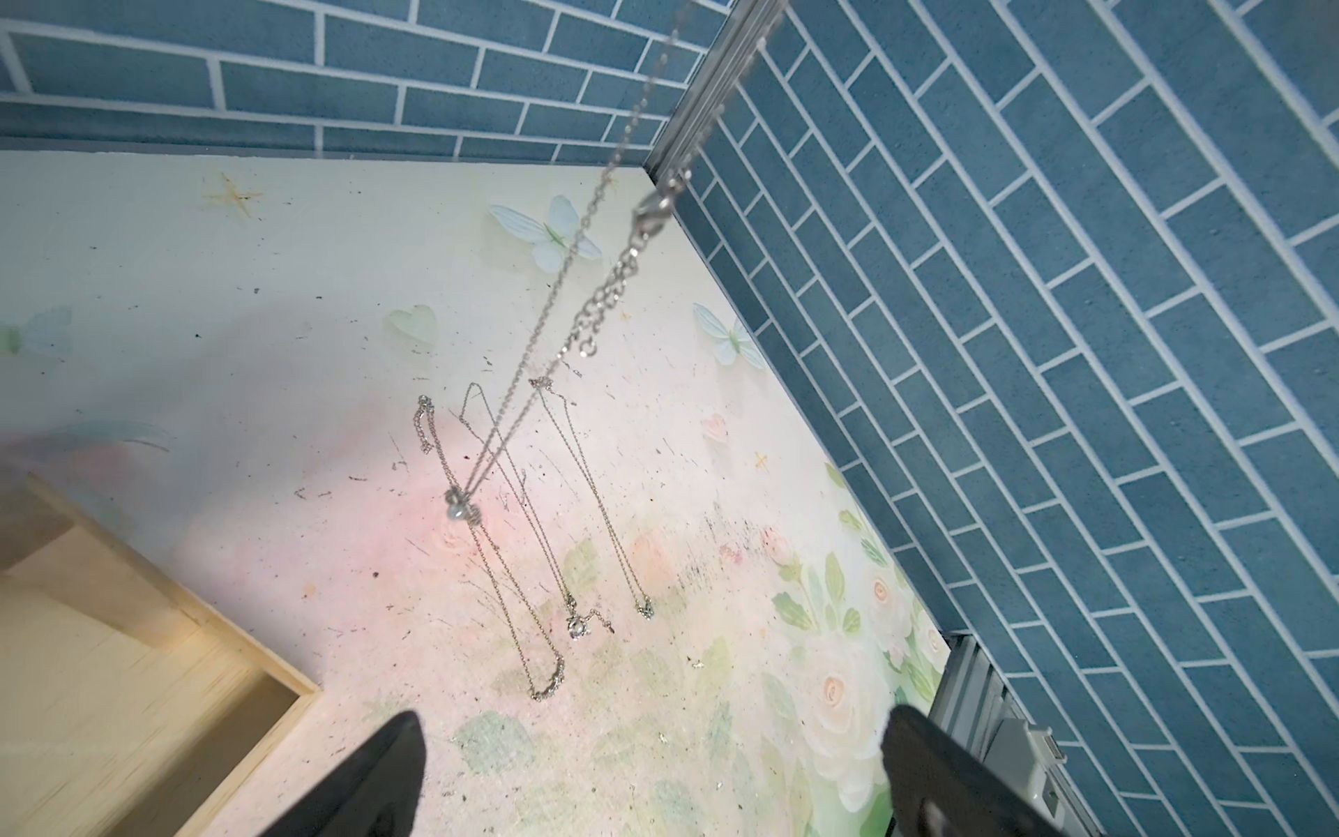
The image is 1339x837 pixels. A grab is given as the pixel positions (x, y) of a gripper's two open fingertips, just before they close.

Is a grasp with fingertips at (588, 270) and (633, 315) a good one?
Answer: Yes

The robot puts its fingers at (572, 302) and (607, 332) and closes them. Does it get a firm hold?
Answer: Yes

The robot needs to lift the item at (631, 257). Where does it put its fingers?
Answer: [[584, 291], [616, 319]]

